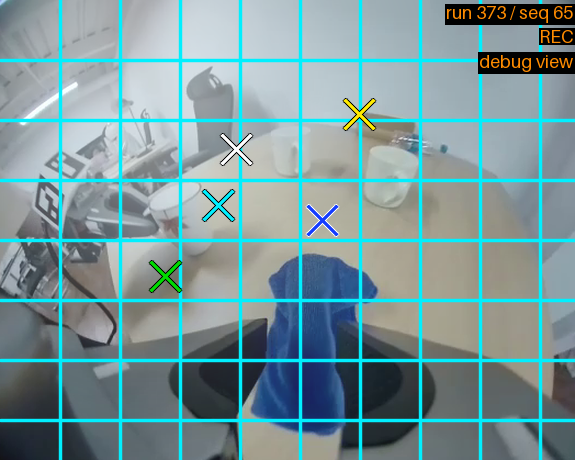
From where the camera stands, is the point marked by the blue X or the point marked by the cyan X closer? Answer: the point marked by the blue X
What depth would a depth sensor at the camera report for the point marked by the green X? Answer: 23.0 cm
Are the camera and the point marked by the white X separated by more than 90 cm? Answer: no
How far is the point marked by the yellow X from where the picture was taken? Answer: 57.5 cm
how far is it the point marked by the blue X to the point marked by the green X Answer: 27.2 cm
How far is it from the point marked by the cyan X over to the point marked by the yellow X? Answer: 65.0 cm
